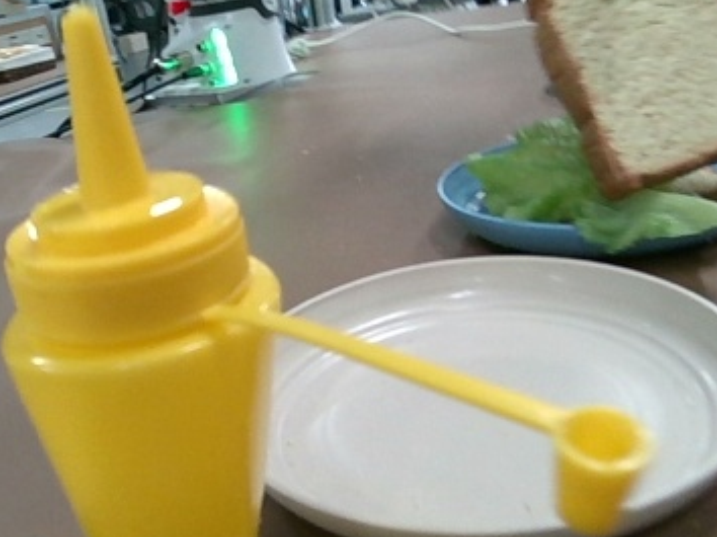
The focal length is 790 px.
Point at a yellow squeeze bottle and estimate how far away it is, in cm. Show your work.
Pixel: (140, 390)
Opposite edges: (36, 427), (266, 392)
Size in the image = √((266 − 36)² + (427 − 392)²) = 233 px
Actual size ≈ 3.5 cm
Distance from the camera = focal length × actual size / size in the image = 790 × 3.5 / 233 = 11.9 cm
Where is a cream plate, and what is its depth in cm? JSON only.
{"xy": [383, 461], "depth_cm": 28.6}
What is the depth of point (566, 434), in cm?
9.2
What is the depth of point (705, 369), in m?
0.289
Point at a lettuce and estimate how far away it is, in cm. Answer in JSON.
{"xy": [537, 181], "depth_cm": 44.7}
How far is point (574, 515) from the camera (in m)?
0.098
